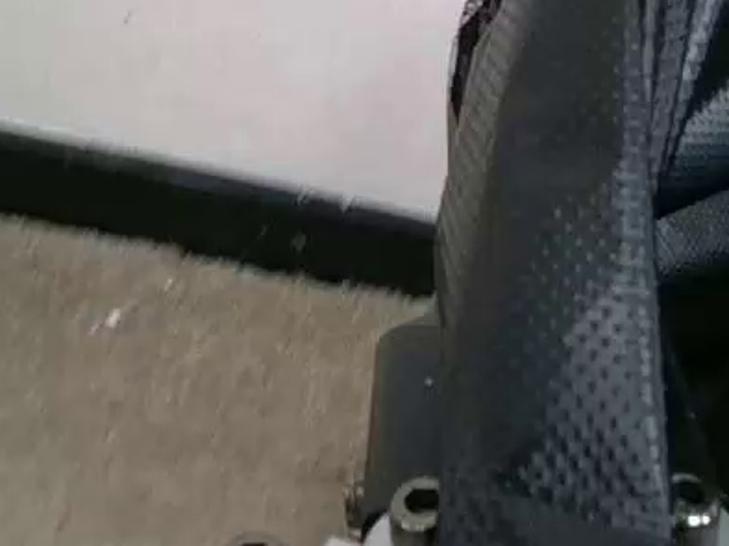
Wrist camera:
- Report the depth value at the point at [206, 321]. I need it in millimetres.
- 590 mm.
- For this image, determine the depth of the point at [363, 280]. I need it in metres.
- 0.629 m.
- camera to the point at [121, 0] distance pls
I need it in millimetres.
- 509 mm.
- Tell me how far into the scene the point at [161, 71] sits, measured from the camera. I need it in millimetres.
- 537 mm.
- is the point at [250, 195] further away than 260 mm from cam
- Yep.
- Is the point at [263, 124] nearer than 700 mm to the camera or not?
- Yep.
